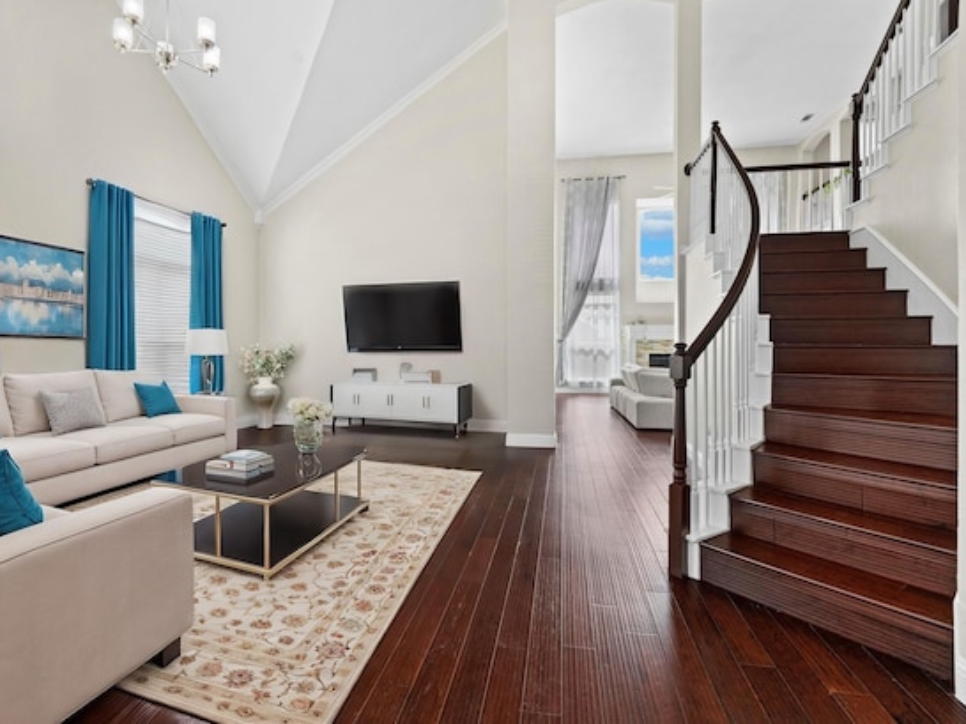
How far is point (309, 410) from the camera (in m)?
2.904
